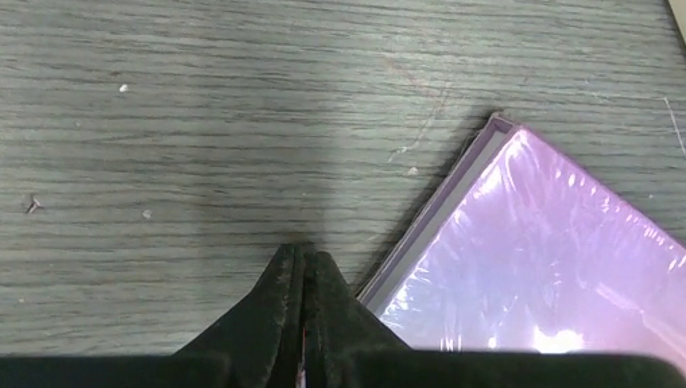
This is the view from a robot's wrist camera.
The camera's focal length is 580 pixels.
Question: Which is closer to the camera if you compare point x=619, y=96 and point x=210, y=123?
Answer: point x=210, y=123

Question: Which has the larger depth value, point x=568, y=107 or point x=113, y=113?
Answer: point x=568, y=107

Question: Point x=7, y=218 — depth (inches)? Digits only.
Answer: 5

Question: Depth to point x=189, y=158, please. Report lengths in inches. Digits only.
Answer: 5

